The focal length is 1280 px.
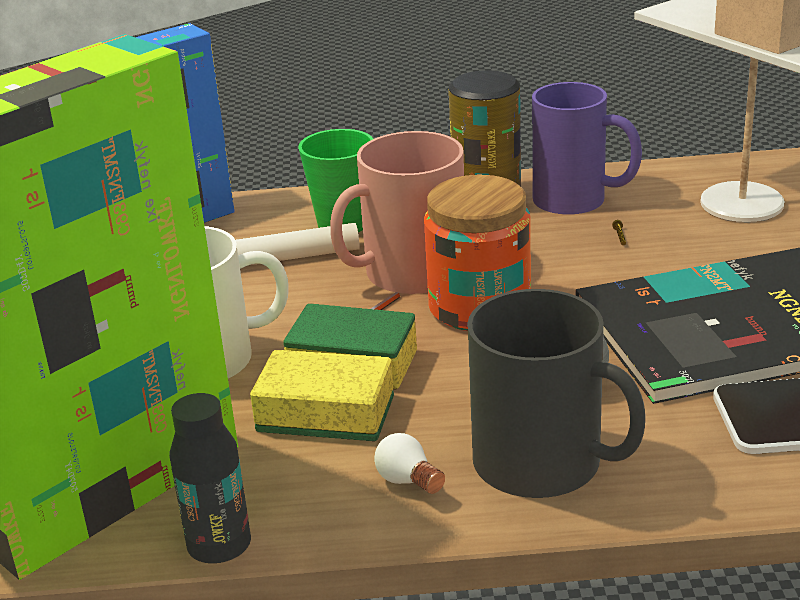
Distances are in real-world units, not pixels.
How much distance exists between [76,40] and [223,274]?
2.801m

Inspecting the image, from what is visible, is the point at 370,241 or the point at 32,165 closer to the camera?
the point at 32,165

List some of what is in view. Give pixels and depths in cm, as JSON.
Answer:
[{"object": "can", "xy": [487, 123], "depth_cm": 116.6}, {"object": "cup", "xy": [333, 171], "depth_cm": 115.4}]

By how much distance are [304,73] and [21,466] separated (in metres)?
2.616

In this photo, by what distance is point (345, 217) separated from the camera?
3.888ft

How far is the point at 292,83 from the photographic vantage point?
325.4 cm

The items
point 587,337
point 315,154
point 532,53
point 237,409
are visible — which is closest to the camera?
point 587,337

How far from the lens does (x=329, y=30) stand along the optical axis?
3.593 m

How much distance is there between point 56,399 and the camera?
79.0 centimetres

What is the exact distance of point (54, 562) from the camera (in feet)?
2.719

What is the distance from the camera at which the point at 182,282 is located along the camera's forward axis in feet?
2.733

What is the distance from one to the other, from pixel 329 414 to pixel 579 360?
0.656ft

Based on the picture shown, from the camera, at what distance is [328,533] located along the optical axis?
2.747 ft

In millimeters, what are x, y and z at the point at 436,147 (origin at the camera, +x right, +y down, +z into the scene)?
(32, -133, 1114)

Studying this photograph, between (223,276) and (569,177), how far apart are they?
0.379 meters

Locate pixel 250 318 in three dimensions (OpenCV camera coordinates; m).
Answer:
(-0.119, 0.015, 1.023)

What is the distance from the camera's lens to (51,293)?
29.97 inches

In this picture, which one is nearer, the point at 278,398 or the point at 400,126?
the point at 278,398
